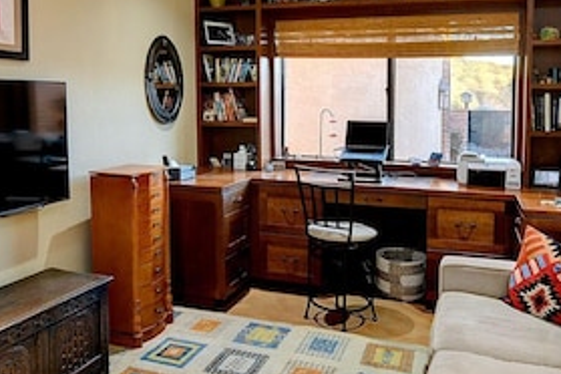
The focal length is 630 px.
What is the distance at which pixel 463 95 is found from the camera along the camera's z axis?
188 inches

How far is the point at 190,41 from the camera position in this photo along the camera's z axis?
500cm

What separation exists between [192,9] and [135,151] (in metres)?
1.42

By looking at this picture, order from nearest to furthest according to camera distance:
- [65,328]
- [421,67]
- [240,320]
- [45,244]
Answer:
[65,328] < [45,244] < [240,320] < [421,67]

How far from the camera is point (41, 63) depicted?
3335 millimetres

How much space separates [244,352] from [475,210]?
1.72 meters

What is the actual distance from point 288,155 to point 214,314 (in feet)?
5.46

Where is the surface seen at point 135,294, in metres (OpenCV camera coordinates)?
(-0.82, 0.61, 3.52)

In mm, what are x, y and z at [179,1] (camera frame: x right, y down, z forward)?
(-763, -1397, 4823)

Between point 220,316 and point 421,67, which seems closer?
point 220,316

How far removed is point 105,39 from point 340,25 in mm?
1851

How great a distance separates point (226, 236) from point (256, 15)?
6.10 feet

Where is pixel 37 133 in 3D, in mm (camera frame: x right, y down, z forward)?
(-1209, -261, 3126)

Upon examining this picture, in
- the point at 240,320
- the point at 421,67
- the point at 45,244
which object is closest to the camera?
the point at 45,244

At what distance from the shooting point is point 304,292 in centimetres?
461

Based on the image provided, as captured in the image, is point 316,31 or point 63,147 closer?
point 63,147

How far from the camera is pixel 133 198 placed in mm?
3476

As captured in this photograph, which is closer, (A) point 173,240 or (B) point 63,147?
(B) point 63,147

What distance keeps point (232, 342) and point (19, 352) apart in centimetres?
136

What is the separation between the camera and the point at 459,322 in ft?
8.48

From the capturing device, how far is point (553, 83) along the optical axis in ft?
13.9

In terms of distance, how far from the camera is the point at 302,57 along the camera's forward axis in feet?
16.6

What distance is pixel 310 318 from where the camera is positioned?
410 centimetres
